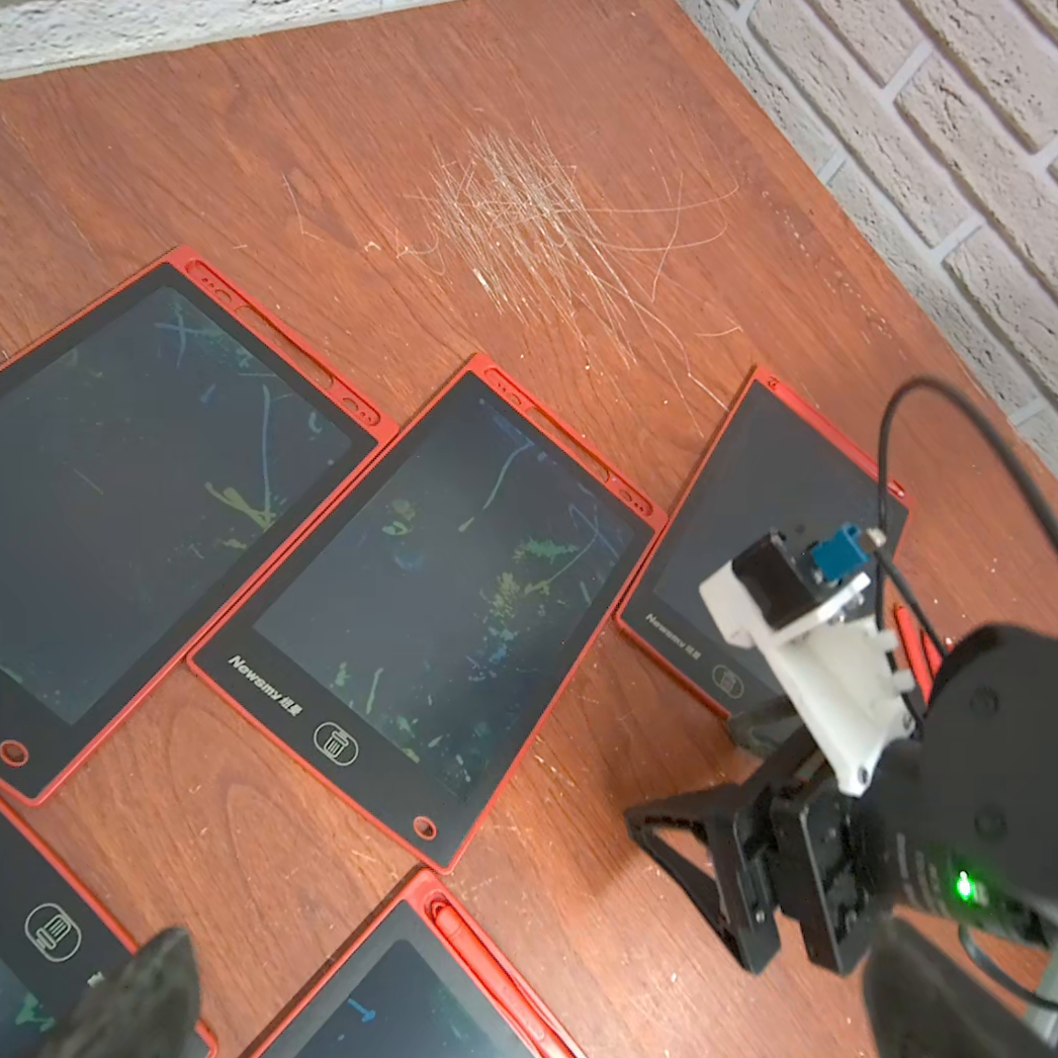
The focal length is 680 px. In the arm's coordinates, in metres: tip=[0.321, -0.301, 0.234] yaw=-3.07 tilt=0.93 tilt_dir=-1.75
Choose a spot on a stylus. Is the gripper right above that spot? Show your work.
Stylus: pixel (462, 941)
Going straight down, the gripper lands at: (374, 898)
Error right in the picture ≈ 0.038 m
Error up in the picture ≈ -0.016 m
Picture right, in the arm's axes = (cos(yaw), sin(yaw)) = (cos(-3.07), sin(-3.07)) = (-0.997, -0.072)
Picture up, in the arm's axes = (-sin(yaw), cos(yaw)) = (0.072, -0.997)
Move = error right × picture right + error up × picture up = 0.038 × (-0.997, -0.072) + (-0.016) × (0.072, -0.997) = (-0.039, 0.013) m
New position = tip + move = (0.321, -0.301) + (-0.039, 0.013) = (0.282, -0.288) m
Length of the move = √((-0.039)² + 0.013²) = 0.041 m
Lined up (within 0.02 m)? 0.041 ≥ 0.02, so no
